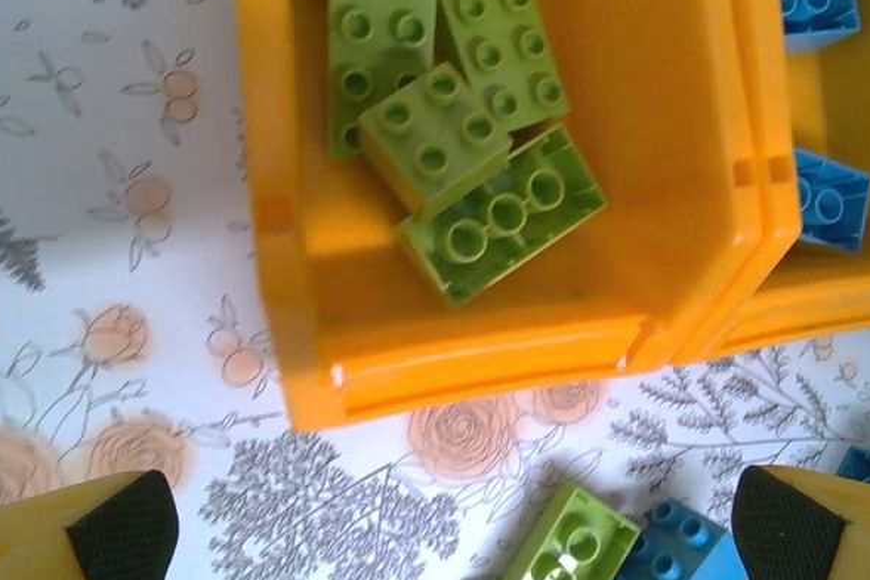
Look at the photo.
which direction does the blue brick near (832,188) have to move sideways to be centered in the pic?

Left.

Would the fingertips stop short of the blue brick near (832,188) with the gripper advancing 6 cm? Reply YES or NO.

YES.

